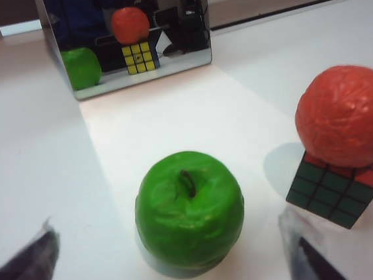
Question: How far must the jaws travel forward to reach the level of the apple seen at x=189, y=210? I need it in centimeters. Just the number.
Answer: 7.7

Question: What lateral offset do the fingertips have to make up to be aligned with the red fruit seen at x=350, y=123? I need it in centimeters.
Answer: 10.5 right

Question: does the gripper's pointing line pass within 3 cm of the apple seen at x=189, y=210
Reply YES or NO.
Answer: NO.

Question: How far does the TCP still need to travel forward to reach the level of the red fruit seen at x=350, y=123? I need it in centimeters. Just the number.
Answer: 10.6

